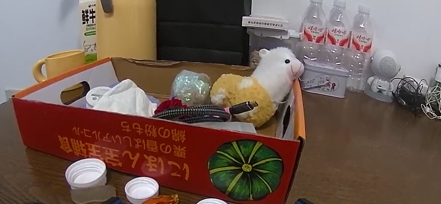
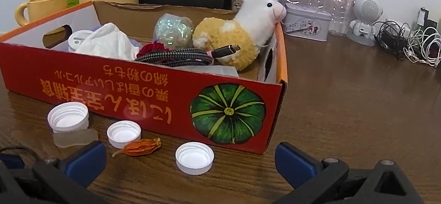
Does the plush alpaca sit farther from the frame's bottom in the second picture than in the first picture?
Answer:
yes
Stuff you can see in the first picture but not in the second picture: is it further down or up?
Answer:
up
